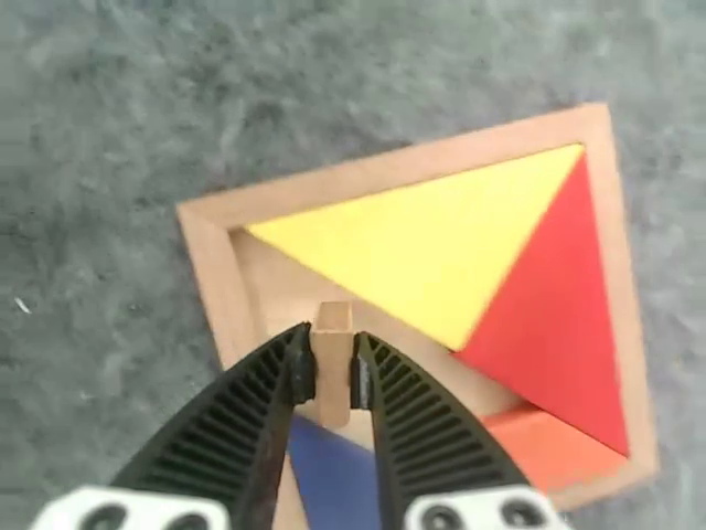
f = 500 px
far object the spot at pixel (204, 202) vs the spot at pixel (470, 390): The spot at pixel (470, 390)
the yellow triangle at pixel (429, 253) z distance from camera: 13.7 centimetres
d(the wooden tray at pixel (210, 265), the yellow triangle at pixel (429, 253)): 5.8 centimetres
